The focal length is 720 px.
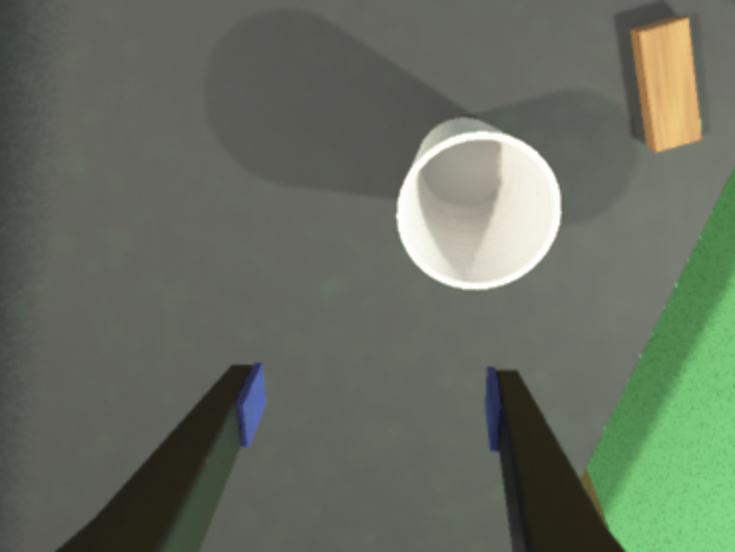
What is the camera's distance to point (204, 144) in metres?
0.505

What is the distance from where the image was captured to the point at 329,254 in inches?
21.01

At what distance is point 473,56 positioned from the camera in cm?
47.4

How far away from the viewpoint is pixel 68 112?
0.500 metres

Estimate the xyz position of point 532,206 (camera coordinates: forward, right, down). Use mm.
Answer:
(436, 102, -43)

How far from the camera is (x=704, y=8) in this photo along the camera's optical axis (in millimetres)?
456

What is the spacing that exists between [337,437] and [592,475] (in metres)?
0.864

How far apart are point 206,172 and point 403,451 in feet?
0.914

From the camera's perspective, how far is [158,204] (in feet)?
1.718

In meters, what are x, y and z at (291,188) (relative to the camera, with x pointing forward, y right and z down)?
(0.515, -0.053, -0.062)

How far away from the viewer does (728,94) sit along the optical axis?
476mm

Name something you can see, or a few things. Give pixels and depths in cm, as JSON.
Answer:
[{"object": "block", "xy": [666, 82], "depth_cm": 45.6}, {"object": "cup", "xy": [477, 206], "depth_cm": 50.5}]

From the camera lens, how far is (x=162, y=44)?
48.0 cm
